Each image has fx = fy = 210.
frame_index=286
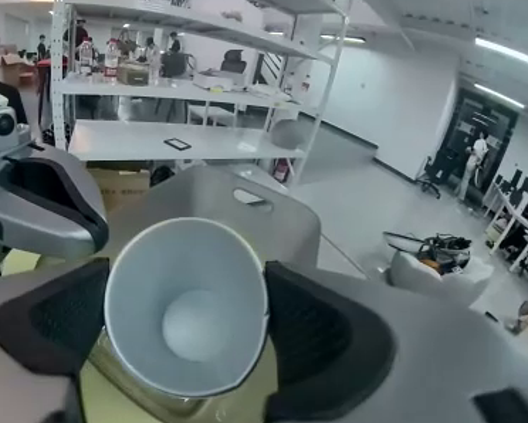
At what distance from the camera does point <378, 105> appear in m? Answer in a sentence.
The distance from the camera to point <378, 105> comes out to 4.98 m.

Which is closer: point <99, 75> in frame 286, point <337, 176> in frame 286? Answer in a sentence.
Of point <99, 75> in frame 286 and point <337, 176> in frame 286, the lower depth value goes to point <99, 75> in frame 286.

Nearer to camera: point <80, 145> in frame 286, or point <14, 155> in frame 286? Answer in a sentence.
Checking point <80, 145> in frame 286 against point <14, 155> in frame 286, the one with less depth is point <14, 155> in frame 286.

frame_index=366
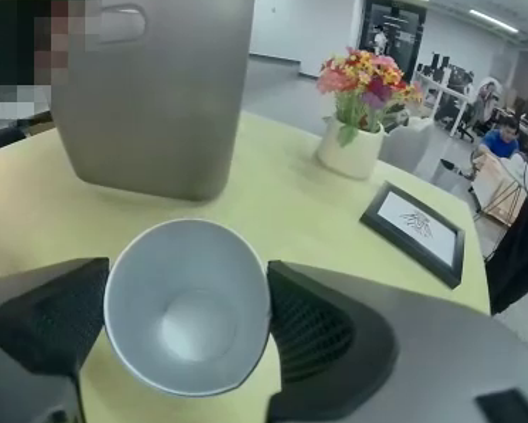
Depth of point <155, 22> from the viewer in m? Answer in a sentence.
The camera is separated from point <155, 22> by 0.10 m.

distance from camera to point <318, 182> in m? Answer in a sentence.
Along the camera's viewing axis, point <318, 182> is 0.34 m out.

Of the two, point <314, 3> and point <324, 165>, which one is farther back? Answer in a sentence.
From the camera's viewpoint, the farther of point <314, 3> and point <324, 165> is point <314, 3>.

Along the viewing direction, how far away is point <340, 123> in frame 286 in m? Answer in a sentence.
From the lens, point <340, 123> in frame 286 is about 5.83 m away.

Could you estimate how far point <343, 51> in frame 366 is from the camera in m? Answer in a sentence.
The camera depth at point <343, 51> in frame 366 is 4.50 m.

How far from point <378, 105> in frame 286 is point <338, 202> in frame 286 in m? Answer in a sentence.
The distance of point <338, 202> in frame 286 from point <378, 105> in frame 286 is about 3.58 m.

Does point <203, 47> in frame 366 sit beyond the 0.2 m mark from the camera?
No

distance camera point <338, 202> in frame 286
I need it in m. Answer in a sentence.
The photo places point <338, 202> in frame 286 at a depth of 3.10 m.

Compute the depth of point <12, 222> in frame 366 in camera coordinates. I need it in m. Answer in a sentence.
Point <12, 222> in frame 366 lies at roughly 0.14 m from the camera.

